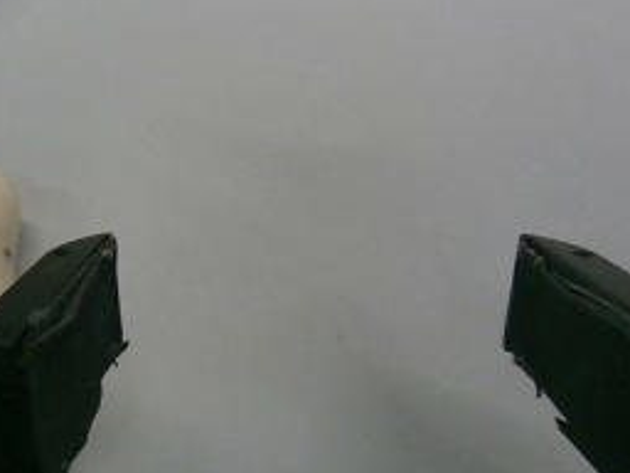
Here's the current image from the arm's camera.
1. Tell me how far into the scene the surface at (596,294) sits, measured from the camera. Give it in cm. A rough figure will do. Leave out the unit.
8
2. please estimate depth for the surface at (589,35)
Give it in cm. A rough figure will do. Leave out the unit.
22
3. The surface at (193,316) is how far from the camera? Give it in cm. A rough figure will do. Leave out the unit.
15
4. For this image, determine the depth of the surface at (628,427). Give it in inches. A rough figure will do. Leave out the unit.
3
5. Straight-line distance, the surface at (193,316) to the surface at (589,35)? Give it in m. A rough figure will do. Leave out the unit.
0.19
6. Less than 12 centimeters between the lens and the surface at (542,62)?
no
